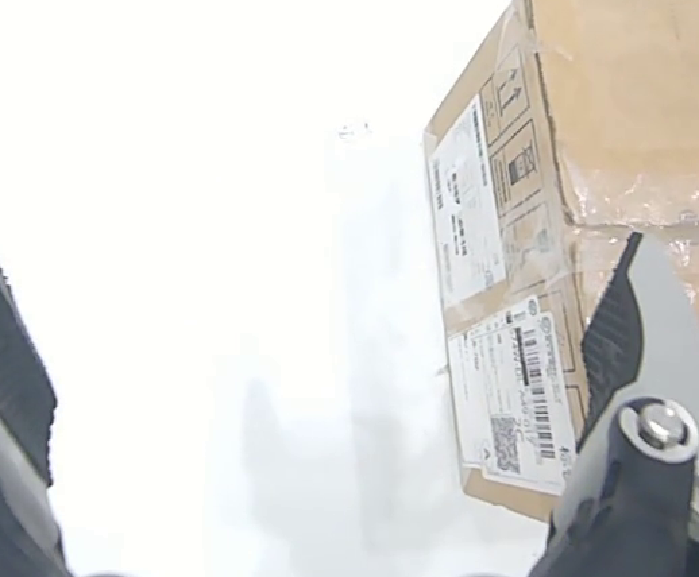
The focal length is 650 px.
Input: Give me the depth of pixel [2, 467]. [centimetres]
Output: Approximately 8.4 centimetres.
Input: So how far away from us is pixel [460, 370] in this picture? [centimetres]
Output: Approximately 39.8 centimetres.
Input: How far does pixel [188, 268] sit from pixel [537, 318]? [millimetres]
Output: Approximately 210 millimetres.
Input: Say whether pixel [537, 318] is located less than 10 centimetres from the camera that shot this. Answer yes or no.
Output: No.
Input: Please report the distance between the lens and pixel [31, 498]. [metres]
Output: Approximately 0.088 metres.
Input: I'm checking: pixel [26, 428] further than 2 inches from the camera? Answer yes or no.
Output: Yes.
